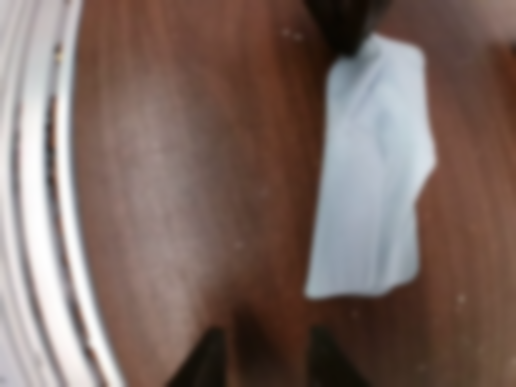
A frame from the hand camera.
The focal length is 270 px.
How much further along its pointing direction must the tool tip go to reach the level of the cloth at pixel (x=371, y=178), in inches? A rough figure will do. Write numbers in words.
Two inches
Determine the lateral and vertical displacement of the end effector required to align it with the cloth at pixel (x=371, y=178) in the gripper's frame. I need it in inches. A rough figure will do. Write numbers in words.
Two inches to the right and two inches up
